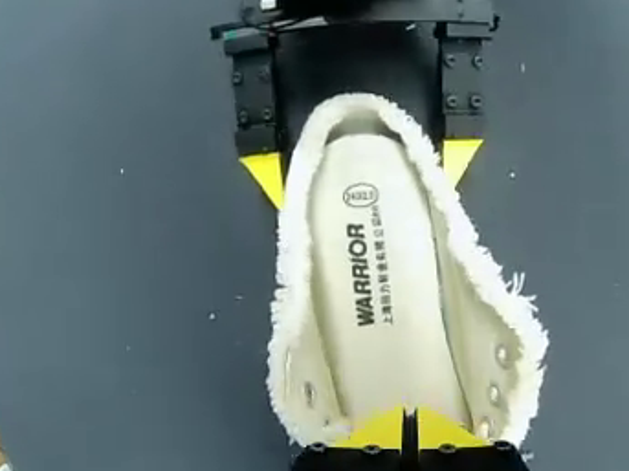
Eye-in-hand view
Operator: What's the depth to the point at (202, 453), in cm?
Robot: 22.5 cm
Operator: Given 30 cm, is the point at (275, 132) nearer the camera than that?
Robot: yes
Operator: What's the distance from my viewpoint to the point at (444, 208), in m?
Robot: 0.152 m
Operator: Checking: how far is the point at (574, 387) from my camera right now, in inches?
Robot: 7.5 in
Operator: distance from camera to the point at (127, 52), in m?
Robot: 0.242 m
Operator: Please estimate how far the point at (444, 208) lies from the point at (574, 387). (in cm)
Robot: 15.8 cm
